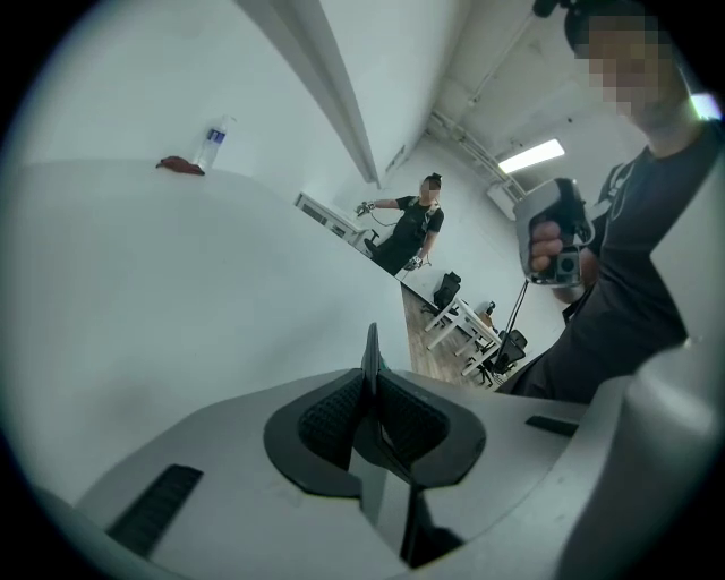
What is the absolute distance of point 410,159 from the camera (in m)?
2.585

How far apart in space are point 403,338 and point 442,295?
2764mm

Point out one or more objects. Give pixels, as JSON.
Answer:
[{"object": "calculator", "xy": [370, 349]}, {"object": "plastic bottle", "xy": [213, 141]}]

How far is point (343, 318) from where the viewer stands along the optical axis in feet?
1.015

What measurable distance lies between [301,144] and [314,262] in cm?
85.1

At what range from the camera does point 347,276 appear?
0.451 m

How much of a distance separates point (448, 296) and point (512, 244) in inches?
74.27

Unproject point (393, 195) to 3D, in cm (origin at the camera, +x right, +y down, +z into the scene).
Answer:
(53.3, -167.0, 282.3)

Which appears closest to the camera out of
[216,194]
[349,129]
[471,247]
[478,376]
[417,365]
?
[216,194]

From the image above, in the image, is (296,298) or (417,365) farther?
(417,365)

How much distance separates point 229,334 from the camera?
0.157m

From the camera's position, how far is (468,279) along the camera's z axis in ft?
10.233

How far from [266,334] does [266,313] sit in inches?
1.40

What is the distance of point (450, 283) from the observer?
287.7cm

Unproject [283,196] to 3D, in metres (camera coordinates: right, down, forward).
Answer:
(-0.516, -0.594, 0.968)

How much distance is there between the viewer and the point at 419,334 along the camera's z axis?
7.394 feet

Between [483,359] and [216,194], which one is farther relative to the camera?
[483,359]

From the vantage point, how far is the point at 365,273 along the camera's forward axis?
0.554 meters
